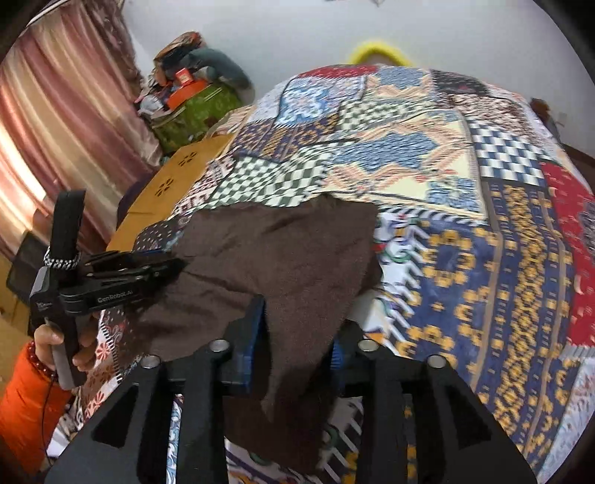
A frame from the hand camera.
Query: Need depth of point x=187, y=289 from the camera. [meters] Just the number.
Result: 0.191
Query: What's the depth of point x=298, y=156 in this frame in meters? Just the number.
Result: 0.360
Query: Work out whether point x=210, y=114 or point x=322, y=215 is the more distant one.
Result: point x=210, y=114
